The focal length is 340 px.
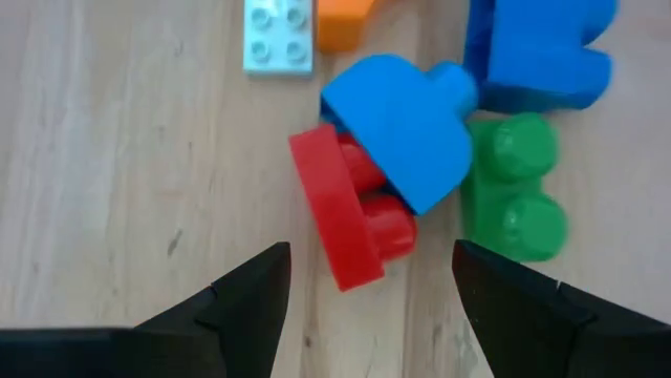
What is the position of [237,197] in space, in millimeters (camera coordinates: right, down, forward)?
(-47, 2, 159)

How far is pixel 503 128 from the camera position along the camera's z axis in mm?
134

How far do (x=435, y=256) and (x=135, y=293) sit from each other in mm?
140

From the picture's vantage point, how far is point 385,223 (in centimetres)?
13.4

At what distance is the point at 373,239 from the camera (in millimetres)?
132

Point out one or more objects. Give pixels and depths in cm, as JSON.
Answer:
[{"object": "red brick", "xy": [351, 214], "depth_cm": 13.0}]

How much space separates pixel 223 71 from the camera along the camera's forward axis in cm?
16.3

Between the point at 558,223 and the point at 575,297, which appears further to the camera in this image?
the point at 558,223

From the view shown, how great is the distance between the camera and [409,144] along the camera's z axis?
5.27 inches

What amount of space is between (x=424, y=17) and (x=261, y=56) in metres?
0.086

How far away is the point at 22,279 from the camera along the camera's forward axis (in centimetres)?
15.0

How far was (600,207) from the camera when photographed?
171mm

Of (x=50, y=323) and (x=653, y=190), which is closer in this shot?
(x=50, y=323)

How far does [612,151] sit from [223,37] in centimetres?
20.6

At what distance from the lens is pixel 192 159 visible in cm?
15.9

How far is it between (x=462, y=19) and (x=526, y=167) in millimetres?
92

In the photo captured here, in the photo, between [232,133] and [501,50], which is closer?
[501,50]

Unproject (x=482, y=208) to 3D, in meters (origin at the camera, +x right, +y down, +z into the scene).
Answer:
(0.059, 0.006, 0.139)
